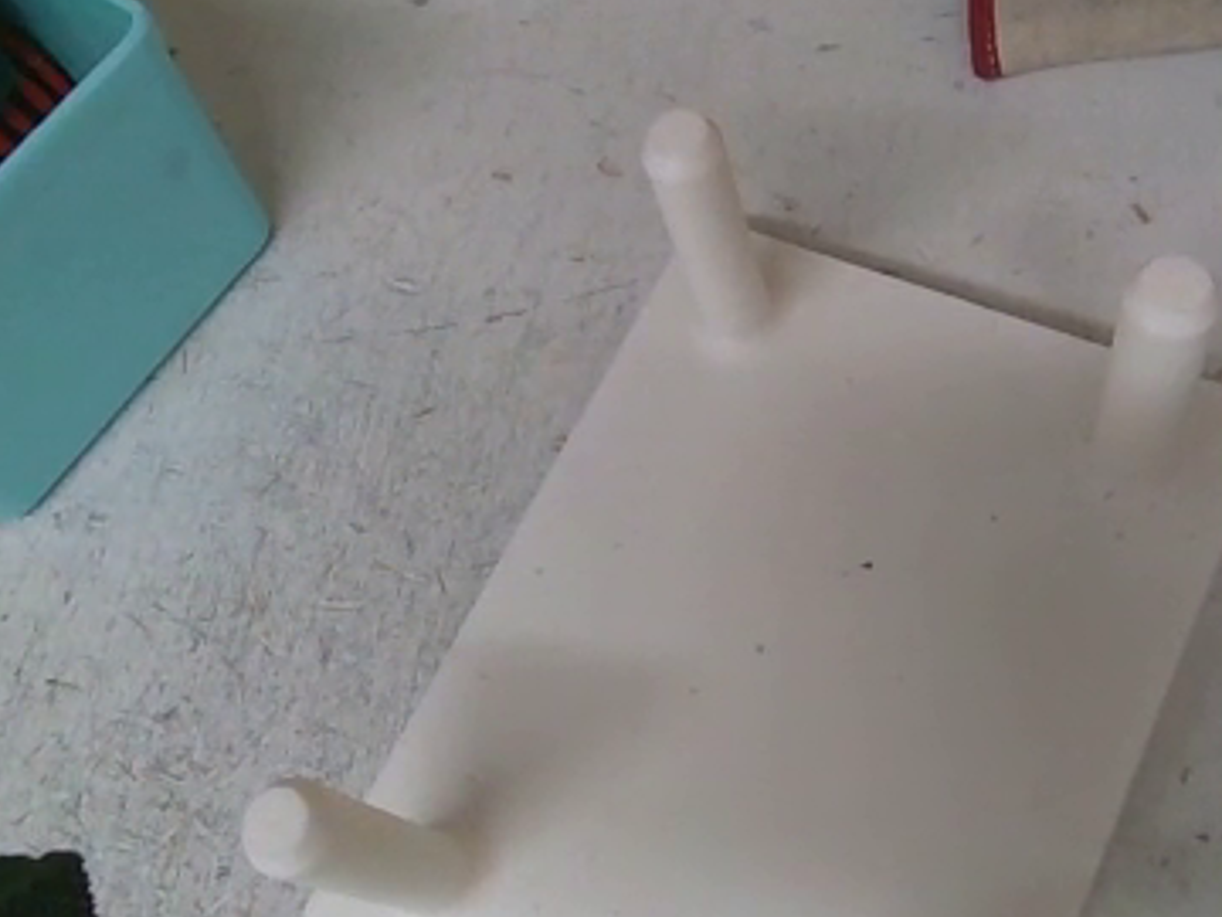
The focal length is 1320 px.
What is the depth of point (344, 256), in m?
0.310
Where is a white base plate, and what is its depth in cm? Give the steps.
Location: (785, 718)
Endpoints: (481, 604), (1102, 853)
Span in the image = √((1102 − 481)² + (853 − 604)²) = 669 px
Real span ≈ 11.7 cm
Distance from the camera = focal length × real span ÷ span in the image = 1320 × 11.7 ÷ 669 = 23.1 cm
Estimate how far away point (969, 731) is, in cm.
22.4
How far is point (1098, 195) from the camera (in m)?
0.276
